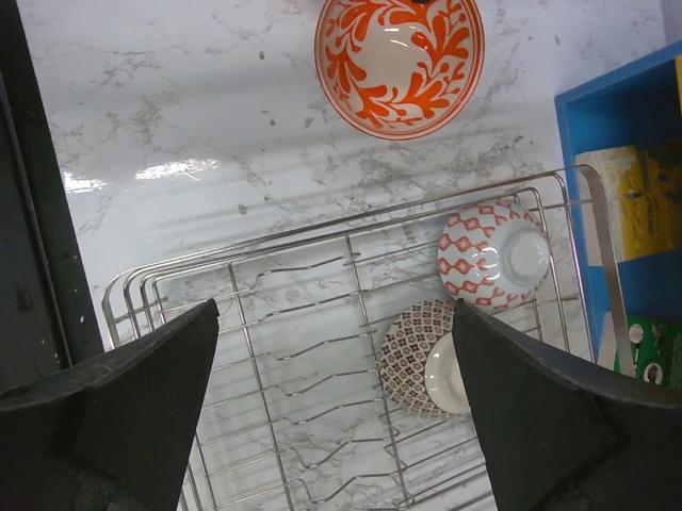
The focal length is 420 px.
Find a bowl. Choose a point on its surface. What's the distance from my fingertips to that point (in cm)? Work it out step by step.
Where the fingertips would meet: pixel (333, 314), depth ~ 14.9 cm
Bowl: pixel (399, 63), depth ~ 31.6 cm
Ahead = object depth - fingertip depth = 31.6 - 14.9 = 16.7 cm
Right of the fingertips ~ 4.8 cm
Down from the fingertips ~ -16.8 cm
Total distance = sqrt(ahead**2 + right**2 + down**2) = sqrt(16.7**2 + 4.8**2 + (-16.8)**2) = 24.2 cm
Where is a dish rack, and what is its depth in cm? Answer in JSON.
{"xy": [302, 433], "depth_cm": 40.3}
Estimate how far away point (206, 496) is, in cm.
37.9
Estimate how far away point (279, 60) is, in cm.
39.0
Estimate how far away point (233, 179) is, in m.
0.38
